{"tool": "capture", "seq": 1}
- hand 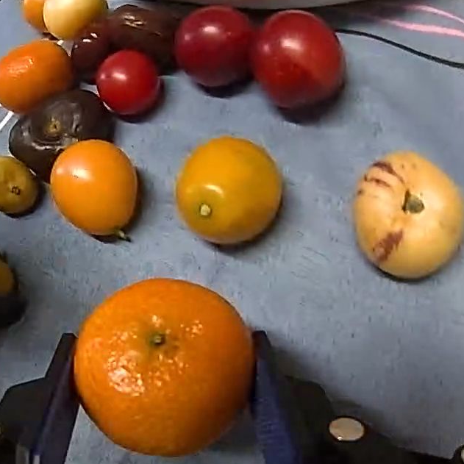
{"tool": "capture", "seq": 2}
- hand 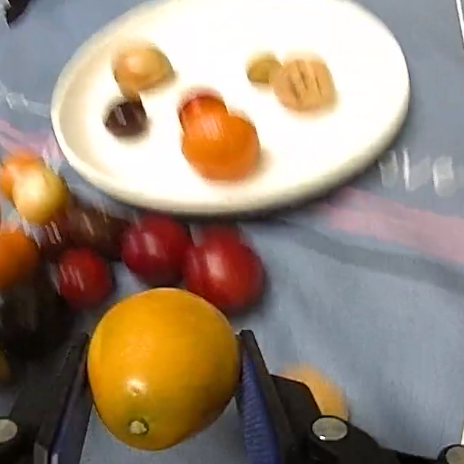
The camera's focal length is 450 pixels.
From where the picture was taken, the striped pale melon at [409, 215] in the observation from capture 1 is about 5.0 inches away.
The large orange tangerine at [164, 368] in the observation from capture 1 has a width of 1.7 inches.
